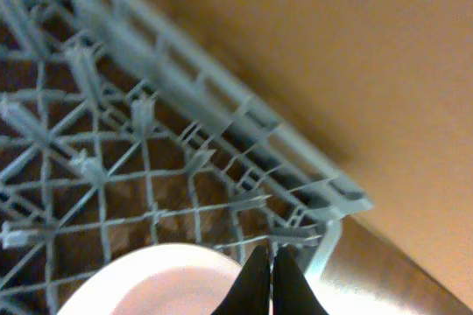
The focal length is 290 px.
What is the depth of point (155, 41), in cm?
22.7
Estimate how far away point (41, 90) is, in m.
0.244
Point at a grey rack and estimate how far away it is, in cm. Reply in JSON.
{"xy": [233, 128], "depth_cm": 27.0}
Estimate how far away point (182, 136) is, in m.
0.286
